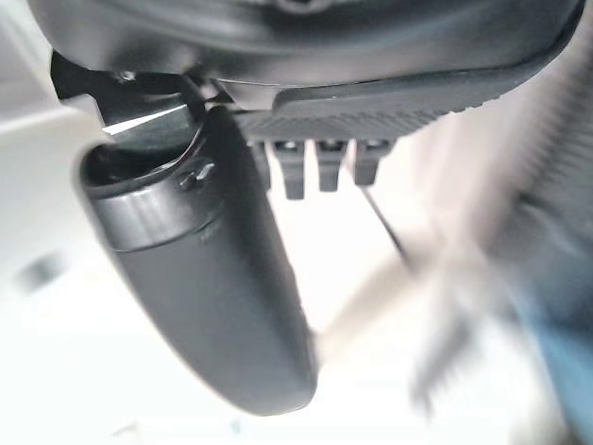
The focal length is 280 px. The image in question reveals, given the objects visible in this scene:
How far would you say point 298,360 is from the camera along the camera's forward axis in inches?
4.15

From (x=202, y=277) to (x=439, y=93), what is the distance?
0.069m

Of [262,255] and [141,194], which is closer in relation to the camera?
[141,194]

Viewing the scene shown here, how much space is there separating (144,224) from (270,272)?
3.6 cm

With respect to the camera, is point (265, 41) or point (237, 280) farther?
point (237, 280)

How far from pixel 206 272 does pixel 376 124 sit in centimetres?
5.9

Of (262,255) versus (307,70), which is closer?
(307,70)

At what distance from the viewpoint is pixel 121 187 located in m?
0.057

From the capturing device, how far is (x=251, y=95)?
0.068 m

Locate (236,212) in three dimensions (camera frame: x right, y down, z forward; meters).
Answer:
(-0.015, -0.003, 0.070)

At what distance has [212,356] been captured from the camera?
89mm

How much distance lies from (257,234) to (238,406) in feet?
0.269

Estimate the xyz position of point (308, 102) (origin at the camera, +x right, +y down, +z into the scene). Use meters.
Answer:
(0.003, -0.028, 0.068)

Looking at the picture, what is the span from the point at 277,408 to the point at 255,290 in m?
0.065

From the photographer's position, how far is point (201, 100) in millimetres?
64

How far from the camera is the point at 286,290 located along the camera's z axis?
0.298ft

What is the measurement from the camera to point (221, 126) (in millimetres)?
67

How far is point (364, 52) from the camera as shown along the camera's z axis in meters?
0.052

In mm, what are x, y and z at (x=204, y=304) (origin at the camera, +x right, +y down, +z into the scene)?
(-25, 22, 77)

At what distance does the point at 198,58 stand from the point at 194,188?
0.081ft

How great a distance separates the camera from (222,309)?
0.260 feet
